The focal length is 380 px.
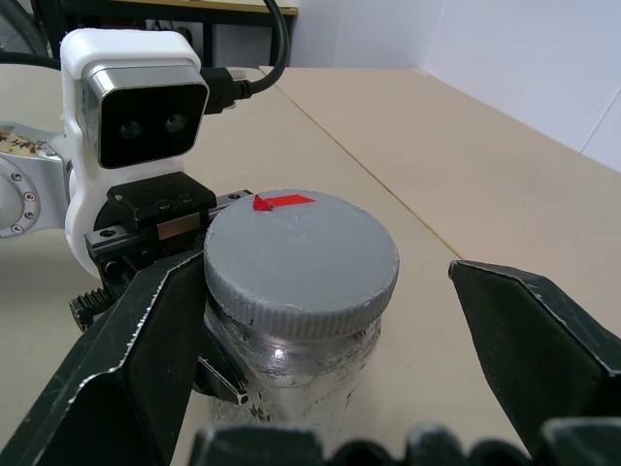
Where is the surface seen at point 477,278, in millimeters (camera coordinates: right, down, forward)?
(40, 10, 89)

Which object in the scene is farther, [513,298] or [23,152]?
[23,152]

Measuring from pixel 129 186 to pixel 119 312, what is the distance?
0.110 metres

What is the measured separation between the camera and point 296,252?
3.51 inches

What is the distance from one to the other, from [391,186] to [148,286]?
37.2 centimetres

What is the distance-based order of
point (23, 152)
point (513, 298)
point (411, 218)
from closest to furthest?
1. point (513, 298)
2. point (23, 152)
3. point (411, 218)

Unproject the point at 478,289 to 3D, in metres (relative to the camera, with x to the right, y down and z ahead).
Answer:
(0.040, 0.013, 0.089)

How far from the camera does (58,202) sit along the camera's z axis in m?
0.208

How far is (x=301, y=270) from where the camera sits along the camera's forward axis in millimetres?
84

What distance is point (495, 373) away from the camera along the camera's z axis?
0.271ft

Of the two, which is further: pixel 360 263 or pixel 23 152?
pixel 23 152

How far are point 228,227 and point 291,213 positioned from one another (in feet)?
0.058

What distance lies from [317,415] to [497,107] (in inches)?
28.75

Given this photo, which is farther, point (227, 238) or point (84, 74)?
point (84, 74)

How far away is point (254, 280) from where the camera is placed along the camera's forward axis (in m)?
0.080

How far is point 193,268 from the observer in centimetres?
8.8

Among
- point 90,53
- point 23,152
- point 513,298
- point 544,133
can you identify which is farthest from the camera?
point 544,133

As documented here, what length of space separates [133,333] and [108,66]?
104 millimetres

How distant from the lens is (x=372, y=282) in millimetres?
83

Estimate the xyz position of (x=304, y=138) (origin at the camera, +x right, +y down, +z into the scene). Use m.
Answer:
(-0.002, -0.122, 0.492)

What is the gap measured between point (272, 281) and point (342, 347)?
2.2 cm

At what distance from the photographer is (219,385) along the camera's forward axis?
11.9cm

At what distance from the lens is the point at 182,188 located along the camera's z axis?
16.7cm
